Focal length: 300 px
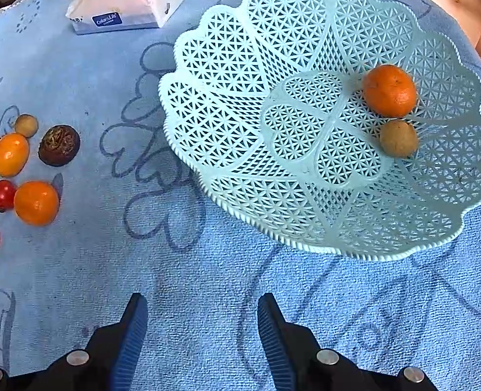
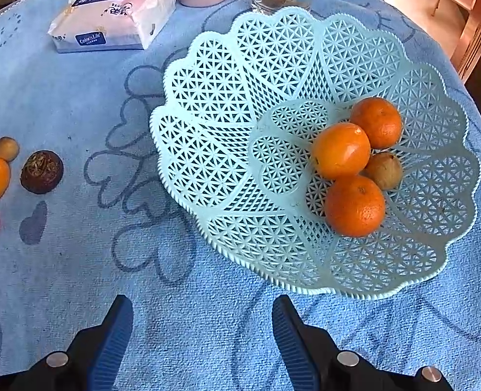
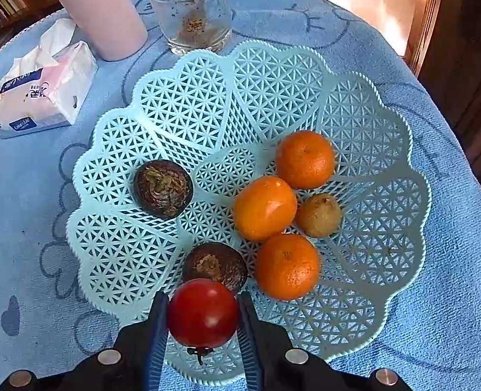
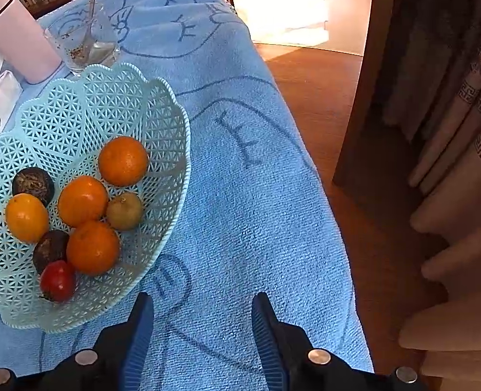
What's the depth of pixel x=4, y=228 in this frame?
8.0 inches
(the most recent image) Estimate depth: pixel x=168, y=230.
5.9 inches
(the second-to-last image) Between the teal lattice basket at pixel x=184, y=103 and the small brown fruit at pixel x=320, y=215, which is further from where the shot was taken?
the teal lattice basket
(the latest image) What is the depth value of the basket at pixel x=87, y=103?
9.3 inches
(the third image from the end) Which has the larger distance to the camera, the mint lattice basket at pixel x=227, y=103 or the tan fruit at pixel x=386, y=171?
the mint lattice basket
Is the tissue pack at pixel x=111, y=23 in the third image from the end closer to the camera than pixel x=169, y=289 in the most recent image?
nope
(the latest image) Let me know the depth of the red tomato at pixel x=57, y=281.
6.5 inches
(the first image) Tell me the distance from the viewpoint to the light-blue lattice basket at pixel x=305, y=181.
7.6 inches
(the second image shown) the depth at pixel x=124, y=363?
6.3 inches
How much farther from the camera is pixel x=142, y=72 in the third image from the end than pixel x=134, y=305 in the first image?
5.9 inches
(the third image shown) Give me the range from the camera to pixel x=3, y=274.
8.3 inches
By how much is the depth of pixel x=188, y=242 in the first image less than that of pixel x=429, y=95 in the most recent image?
23.1 inches
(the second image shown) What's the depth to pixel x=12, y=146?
8.6 inches
